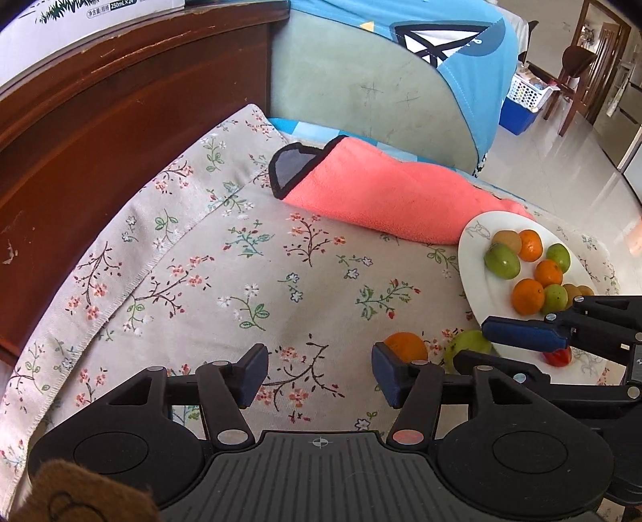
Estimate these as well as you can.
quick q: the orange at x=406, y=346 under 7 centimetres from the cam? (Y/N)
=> N
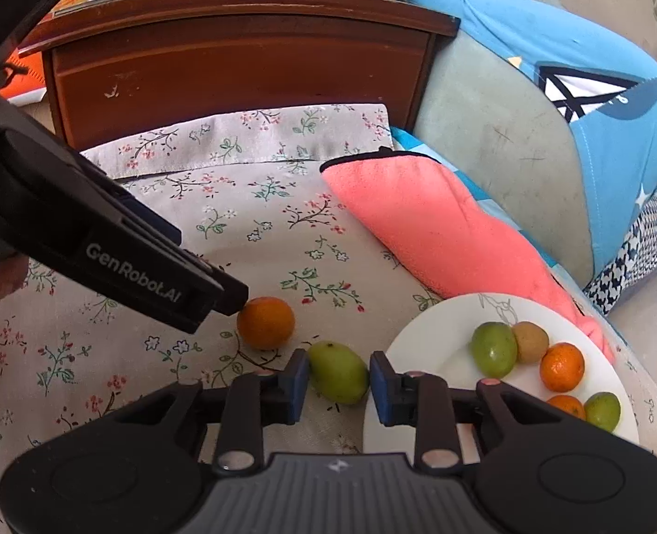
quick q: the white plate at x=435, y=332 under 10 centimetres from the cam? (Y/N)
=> N
